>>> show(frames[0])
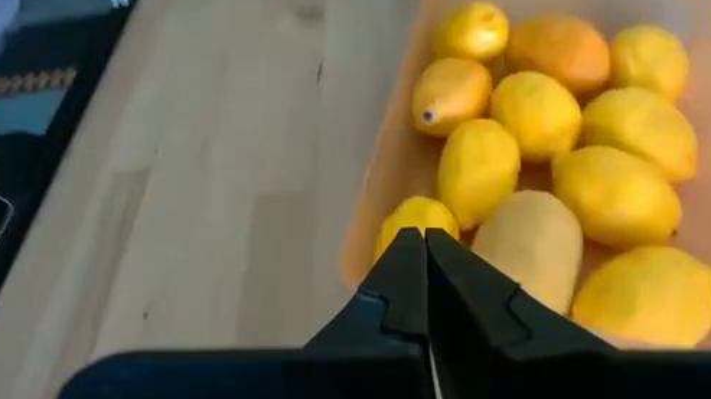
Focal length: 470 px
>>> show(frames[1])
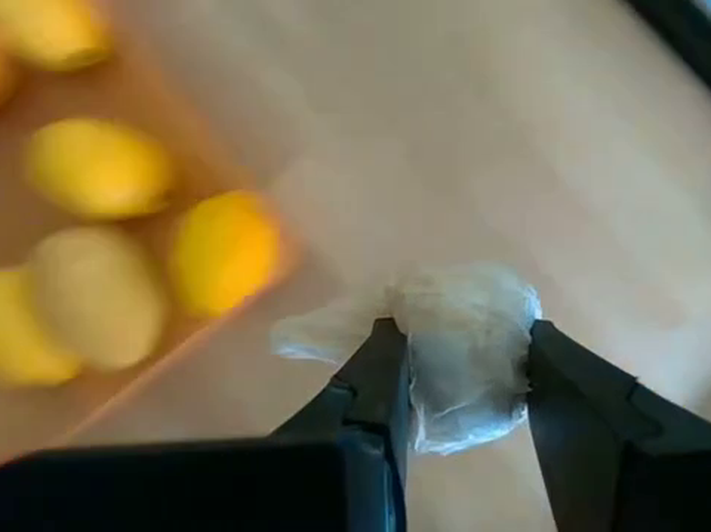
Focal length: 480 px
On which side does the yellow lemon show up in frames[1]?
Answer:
left
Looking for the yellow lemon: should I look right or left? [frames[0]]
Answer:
right
